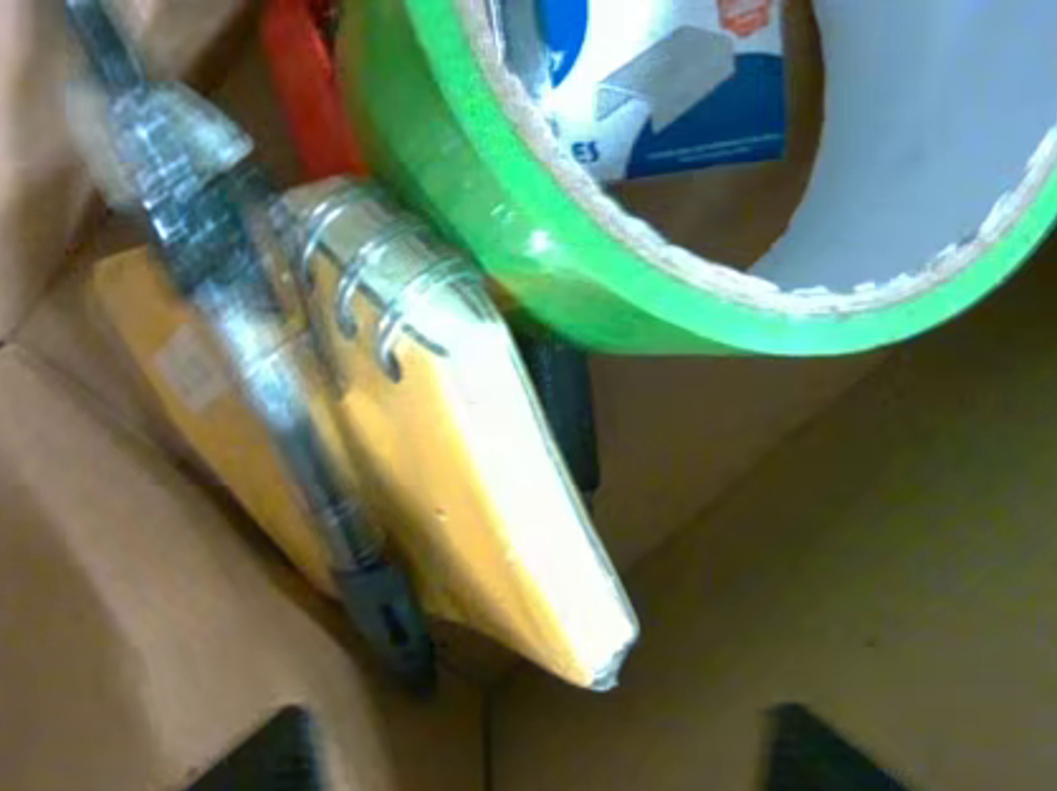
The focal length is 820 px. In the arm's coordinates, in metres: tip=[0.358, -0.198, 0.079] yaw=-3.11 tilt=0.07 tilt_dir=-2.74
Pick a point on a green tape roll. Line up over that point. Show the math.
Green tape roll: at (914, 231)
Spot straight below the gripper: (534, 603)
Error right in the image ≈ 0.049 m
Error up in the image ≈ 0.053 m
Image right, in the arm's axes = (cos(yaw), sin(yaw)) = (cos(-3.11), sin(-3.11)) = (-1.000, -0.032)
Image up, in the arm's axes = (-sin(yaw), cos(yaw)) = (0.032, -1.000)
Move = error right × image right + error up × image up = 0.049 × (-1.000, -0.032) + 0.053 × (0.032, -1.000) = (-0.047, -0.055) m
Target = tip + move = (0.358, -0.198) + (-0.047, -0.055) = (0.311, -0.253) m
Length of the move = √((-0.047)² + (-0.055)²) = 0.072 m
Lined up before moving (within 0.02 m)? 0.072 ≥ 0.02, so no
